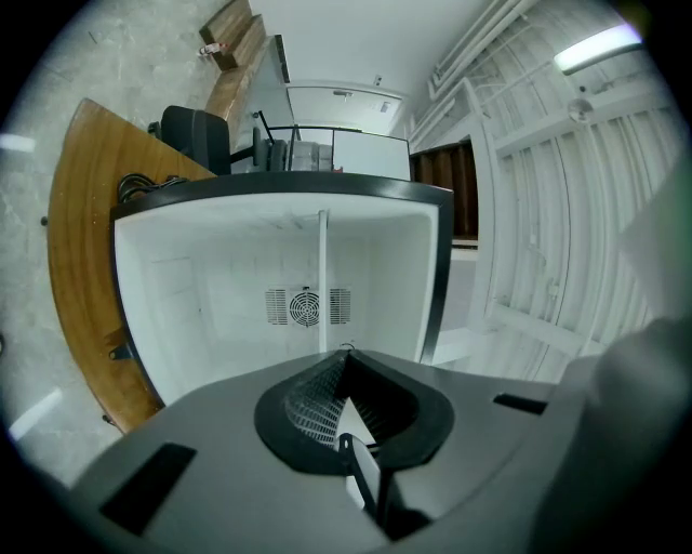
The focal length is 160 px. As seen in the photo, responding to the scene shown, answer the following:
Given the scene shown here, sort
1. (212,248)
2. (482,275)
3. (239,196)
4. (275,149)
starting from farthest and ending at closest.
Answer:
1. (275,149)
2. (482,275)
3. (212,248)
4. (239,196)

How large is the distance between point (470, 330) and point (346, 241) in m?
1.84

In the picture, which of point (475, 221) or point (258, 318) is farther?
point (475, 221)

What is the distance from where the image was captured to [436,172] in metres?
1.74

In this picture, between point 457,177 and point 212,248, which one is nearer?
point 212,248

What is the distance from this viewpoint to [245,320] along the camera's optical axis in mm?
330

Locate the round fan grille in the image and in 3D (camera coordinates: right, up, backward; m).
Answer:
(305, 307), at (-0.091, -0.072, -0.345)

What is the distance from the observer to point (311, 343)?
0.36 m

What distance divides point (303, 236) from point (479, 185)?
187.1cm

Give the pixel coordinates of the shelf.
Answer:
(321, 282)

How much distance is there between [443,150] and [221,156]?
2.30m

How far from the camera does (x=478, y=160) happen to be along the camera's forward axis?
1179 mm

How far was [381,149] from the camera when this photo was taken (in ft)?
4.78

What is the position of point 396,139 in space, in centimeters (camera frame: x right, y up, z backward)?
(54.4, 150.5, -146.0)

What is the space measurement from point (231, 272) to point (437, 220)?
1.236 feet

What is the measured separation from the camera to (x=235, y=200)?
0.12 metres

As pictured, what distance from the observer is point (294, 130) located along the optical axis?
140.1cm

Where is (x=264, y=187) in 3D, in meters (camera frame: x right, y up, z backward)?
(-0.071, 0.075, -0.121)

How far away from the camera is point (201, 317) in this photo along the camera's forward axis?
0.944ft
